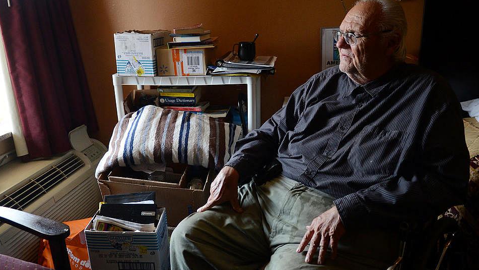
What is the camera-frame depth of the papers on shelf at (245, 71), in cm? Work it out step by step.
Edges: (210, 71), (274, 71)
Physical size parallel to the image plane: about 31.6 cm
Size in the image = 274 - 210 = 64 px
Focal length: about 400 px
Depth = focal length * physical size / size in the image = 400 * 31.6 / 64 = 197.5 cm
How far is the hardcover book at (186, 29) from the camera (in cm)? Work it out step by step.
Edges: (172, 33), (204, 27)
Physical size parallel to the image plane: about 16.0 cm
Size in the image = sqrt((204 - 172)^2 + (33 - 27)^2) = 33 px
Depth = focal length * physical size / size in the image = 400 * 16.0 / 33 = 193.9 cm
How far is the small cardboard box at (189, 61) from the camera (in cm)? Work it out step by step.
Edges: (156, 62), (214, 61)
Physical size parallel to the image plane: about 29.5 cm
Size in the image = sqrt((214 - 156)^2 + (62 - 61)^2) = 58 px
Depth = focal length * physical size / size in the image = 400 * 29.5 / 58 = 203.4 cm
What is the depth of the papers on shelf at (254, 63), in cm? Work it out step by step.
Edges: (218, 60), (275, 65)
Physical size parallel to the image plane: about 28.5 cm
Size in the image = sqrt((275 - 218)^2 + (65 - 60)^2) = 57 px
Depth = focal length * physical size / size in the image = 400 * 28.5 / 57 = 200.0 cm
